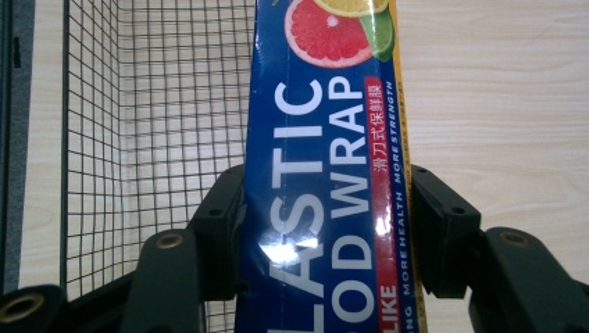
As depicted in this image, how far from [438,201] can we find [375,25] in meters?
0.058

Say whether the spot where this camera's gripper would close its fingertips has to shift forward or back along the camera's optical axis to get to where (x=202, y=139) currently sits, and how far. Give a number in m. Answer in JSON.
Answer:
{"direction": "forward", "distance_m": 0.149}

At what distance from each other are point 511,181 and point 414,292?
278 millimetres

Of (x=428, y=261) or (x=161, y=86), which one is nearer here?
(x=428, y=261)

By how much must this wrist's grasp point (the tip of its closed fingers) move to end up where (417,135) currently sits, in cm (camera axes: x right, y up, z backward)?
(10.6, 3.7, -17.0)

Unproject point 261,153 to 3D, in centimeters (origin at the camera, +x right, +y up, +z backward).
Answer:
(-1.0, 0.4, -8.8)

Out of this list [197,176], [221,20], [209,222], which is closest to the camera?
[209,222]

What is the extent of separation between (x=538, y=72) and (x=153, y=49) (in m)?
0.379

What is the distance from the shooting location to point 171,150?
25.9 centimetres

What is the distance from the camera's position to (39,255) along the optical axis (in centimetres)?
23.9

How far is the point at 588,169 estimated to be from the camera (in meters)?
0.297

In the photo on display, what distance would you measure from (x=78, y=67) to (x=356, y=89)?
0.893ft

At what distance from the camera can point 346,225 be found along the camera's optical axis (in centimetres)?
8.0

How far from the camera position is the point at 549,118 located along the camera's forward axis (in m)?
0.301

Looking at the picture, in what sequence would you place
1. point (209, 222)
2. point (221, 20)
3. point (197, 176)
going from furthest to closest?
point (221, 20) → point (197, 176) → point (209, 222)

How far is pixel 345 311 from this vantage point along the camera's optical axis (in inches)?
2.93

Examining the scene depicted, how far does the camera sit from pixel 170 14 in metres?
0.275

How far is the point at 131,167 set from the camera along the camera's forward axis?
25.3 cm

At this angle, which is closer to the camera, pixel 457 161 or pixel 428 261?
pixel 428 261

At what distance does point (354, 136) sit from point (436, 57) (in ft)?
0.864

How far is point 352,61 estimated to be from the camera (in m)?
0.093

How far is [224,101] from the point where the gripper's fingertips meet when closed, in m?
0.183

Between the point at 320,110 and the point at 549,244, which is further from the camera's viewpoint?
the point at 549,244

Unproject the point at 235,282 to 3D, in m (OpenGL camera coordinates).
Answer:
(-0.015, -0.029, -0.076)

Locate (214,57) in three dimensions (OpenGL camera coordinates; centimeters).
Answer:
(-7.3, 9.9, -27.3)

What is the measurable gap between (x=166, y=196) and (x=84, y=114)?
99 mm

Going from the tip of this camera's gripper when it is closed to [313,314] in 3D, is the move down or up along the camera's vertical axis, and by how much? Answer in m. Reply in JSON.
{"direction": "down", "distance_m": 0.029}
